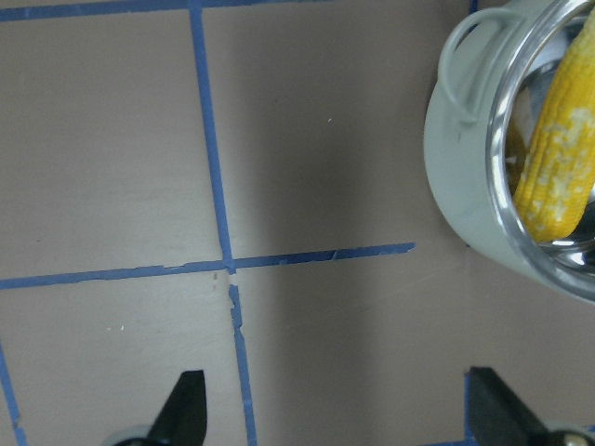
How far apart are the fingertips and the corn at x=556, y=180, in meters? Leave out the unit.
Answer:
0.253
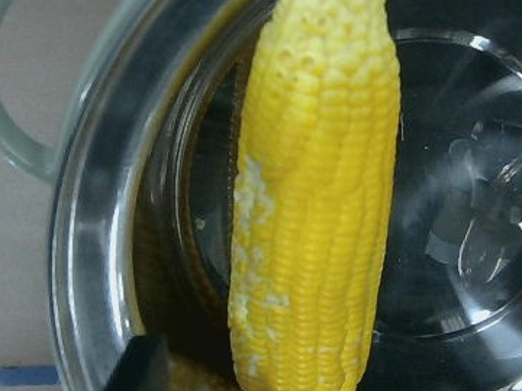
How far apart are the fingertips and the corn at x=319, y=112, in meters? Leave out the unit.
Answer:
0.059
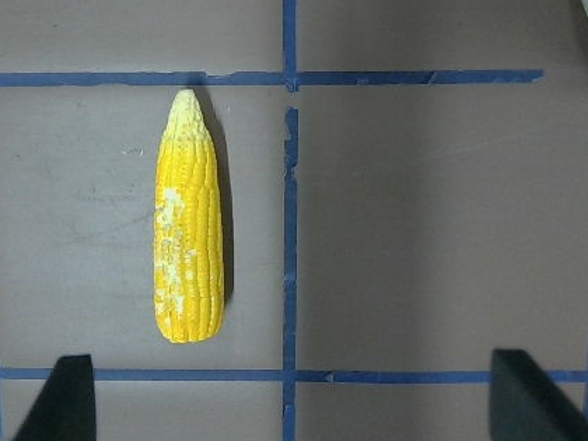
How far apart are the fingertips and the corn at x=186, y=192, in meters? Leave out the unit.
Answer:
0.297
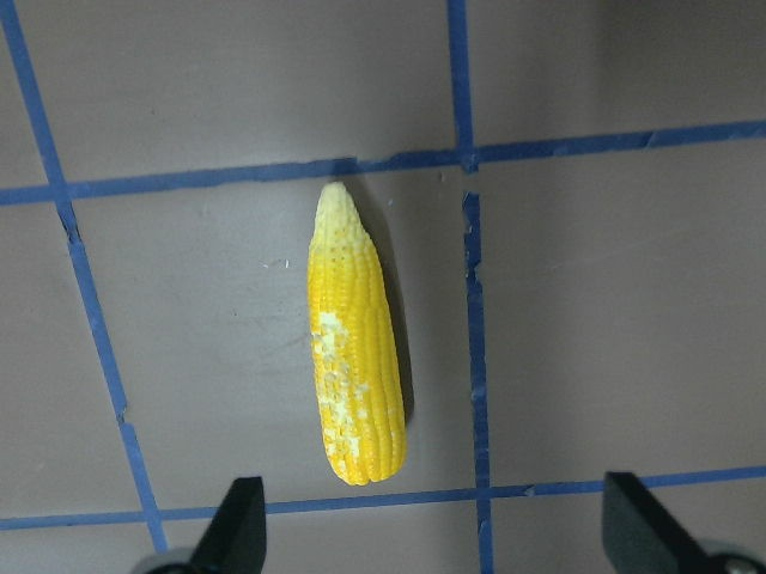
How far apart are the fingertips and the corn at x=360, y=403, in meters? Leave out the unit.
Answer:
0.158
